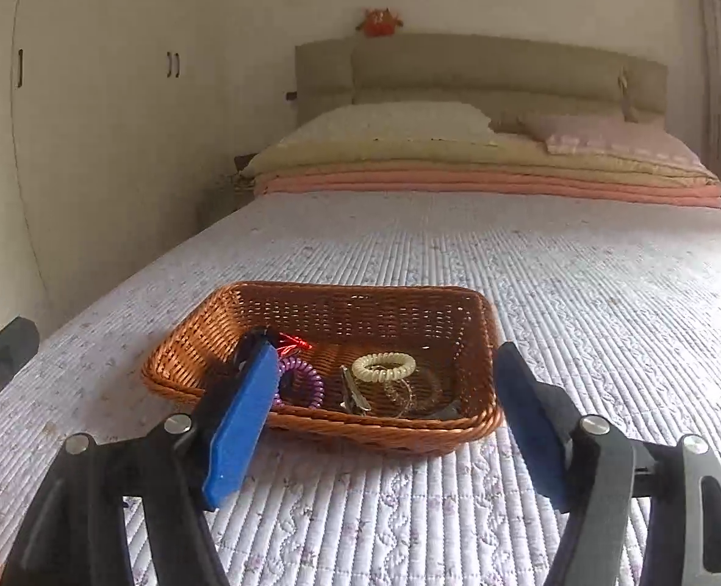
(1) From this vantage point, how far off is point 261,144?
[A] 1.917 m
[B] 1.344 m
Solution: [A] 1.917 m
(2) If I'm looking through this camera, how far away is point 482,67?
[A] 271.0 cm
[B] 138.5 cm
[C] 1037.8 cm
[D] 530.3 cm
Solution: [B] 138.5 cm
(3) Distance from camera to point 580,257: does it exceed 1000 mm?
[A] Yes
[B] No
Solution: [B] No
